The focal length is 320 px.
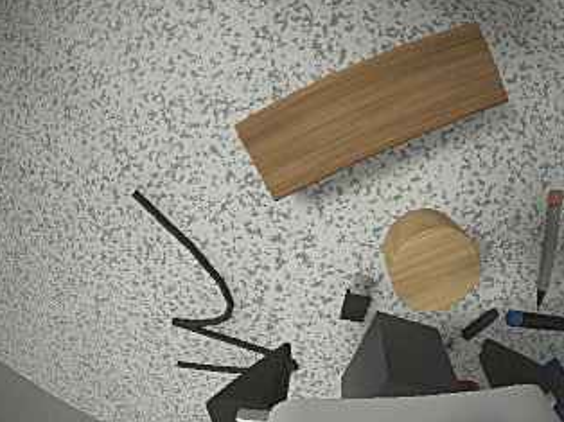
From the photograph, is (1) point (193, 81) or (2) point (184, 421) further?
(2) point (184, 421)

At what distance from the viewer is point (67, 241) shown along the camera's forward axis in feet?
0.72

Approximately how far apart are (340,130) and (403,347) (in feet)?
0.40

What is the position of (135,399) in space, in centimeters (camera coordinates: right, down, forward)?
(-15.6, 18.0, 26.5)

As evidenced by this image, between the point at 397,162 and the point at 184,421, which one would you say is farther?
the point at 184,421

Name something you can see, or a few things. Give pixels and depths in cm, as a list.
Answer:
- cylinder (430, 261): 14.2 cm
- pen (548, 243): 14.9 cm
- plug (473, 329): 17.5 cm
- block (399, 361): 14.6 cm
- marker (545, 322): 16.1 cm
- USB stick (358, 298): 18.3 cm

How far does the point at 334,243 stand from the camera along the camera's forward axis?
0.599 ft

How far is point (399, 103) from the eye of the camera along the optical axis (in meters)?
0.13

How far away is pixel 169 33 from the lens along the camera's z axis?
0.16 meters

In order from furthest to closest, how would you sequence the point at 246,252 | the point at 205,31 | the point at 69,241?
1. the point at 69,241
2. the point at 246,252
3. the point at 205,31

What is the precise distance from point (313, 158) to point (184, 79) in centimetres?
9.1

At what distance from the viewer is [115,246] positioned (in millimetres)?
210

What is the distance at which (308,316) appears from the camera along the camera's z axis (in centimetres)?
20.0

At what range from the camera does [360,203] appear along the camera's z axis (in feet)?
0.57

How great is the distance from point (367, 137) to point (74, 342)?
311 mm

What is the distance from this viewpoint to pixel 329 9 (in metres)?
0.15

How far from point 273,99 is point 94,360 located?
28.3cm

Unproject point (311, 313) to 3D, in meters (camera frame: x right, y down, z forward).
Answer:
(0.018, 0.065, 0.199)
